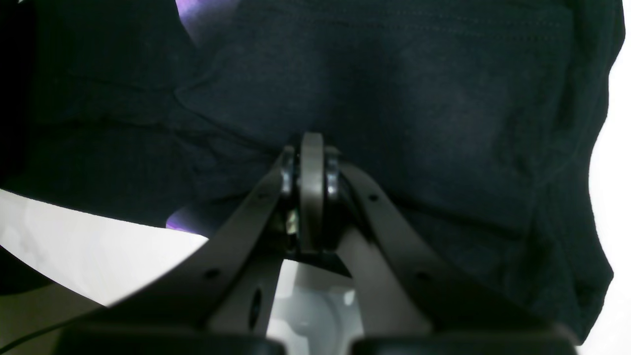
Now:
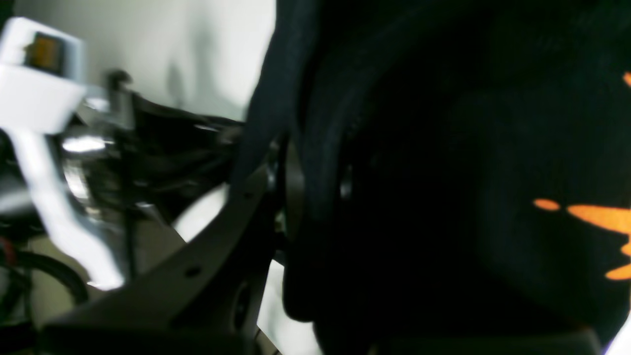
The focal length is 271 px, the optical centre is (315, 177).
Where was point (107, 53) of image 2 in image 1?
out of view
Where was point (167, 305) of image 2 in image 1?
on the gripper
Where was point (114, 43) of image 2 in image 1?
out of view
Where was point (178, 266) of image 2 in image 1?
on the gripper
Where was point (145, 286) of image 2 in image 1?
on the gripper
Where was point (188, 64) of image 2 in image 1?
out of view
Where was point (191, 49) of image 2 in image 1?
out of view
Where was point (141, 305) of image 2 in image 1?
on the gripper
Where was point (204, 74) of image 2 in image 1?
out of view
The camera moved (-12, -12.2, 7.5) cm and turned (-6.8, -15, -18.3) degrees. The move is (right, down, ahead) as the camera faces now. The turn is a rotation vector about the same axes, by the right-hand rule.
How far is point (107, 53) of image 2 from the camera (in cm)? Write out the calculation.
Same point in image 1: out of view, so can't triangulate
Depth by eye: about 31.9 cm
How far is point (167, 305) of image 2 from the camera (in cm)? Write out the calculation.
Same point in image 1: it moves with the camera, so can't triangulate
Depth by eye: about 4.8 cm
